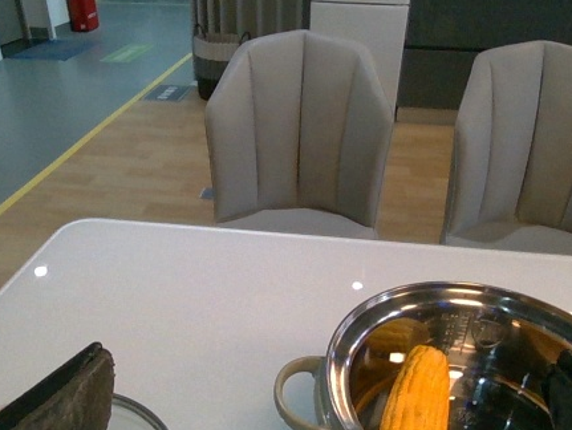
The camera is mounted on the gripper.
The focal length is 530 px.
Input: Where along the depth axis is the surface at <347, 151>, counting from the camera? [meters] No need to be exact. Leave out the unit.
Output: 1.4
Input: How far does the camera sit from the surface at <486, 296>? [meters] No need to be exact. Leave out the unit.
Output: 0.5
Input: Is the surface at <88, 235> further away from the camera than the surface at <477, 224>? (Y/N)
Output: N
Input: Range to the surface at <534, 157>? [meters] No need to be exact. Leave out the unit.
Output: 1.4
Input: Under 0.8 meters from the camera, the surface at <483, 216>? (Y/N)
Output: N
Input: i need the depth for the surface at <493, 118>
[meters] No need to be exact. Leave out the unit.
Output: 1.3
